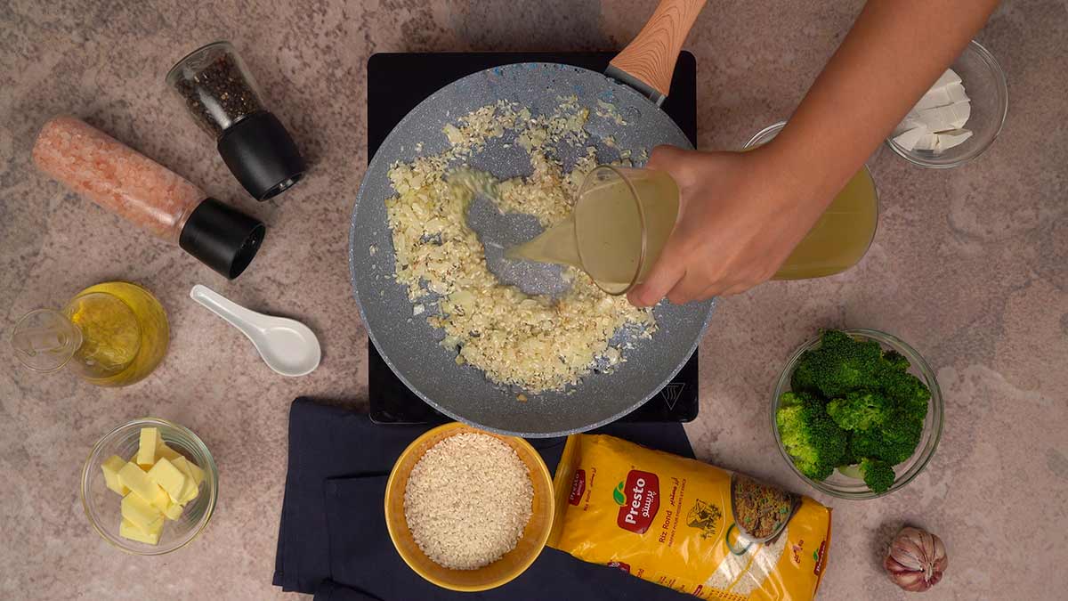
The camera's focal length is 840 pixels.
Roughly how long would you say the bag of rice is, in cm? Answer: 22.6
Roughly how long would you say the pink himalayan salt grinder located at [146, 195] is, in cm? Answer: 19.2
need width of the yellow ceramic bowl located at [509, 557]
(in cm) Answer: 13.1
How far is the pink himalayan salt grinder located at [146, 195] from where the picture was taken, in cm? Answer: 65.4
